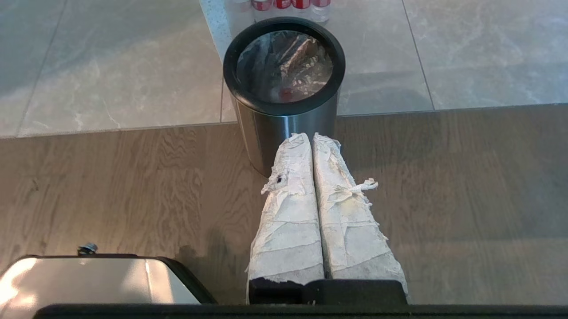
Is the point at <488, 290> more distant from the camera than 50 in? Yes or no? no
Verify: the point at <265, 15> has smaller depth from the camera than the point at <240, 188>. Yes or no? no
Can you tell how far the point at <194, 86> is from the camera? 35.1 in
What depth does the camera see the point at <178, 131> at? 32.7 in
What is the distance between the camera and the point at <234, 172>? 30.5 in
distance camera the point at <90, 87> 35.8 in
